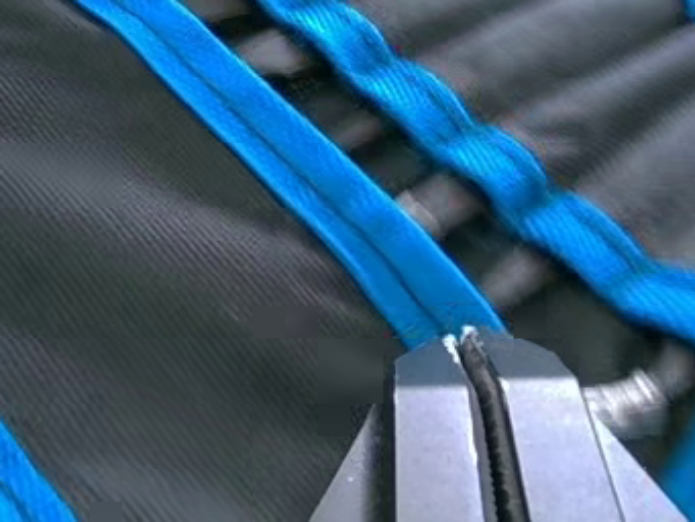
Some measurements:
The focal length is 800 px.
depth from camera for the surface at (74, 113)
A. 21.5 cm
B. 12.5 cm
B.
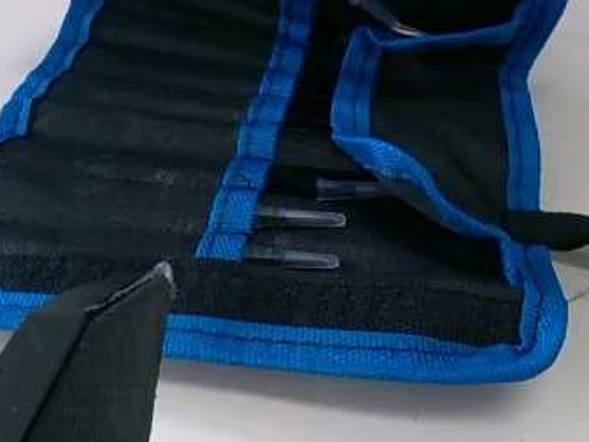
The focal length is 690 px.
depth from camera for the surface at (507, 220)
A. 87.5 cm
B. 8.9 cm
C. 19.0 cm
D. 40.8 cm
C.
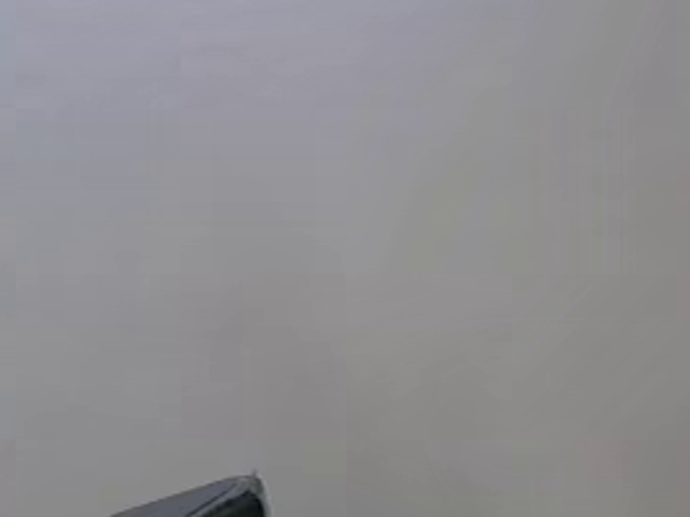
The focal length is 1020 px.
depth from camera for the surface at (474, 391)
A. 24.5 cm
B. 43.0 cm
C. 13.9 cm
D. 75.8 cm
C.
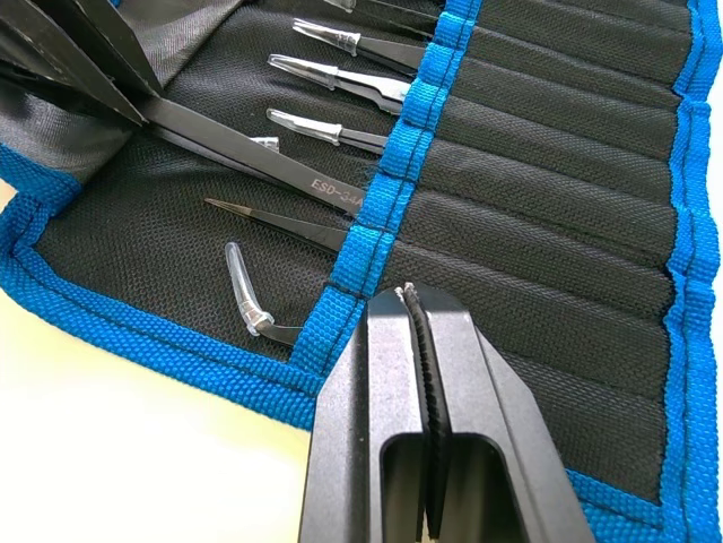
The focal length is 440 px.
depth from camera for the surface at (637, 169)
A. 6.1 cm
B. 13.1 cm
B.
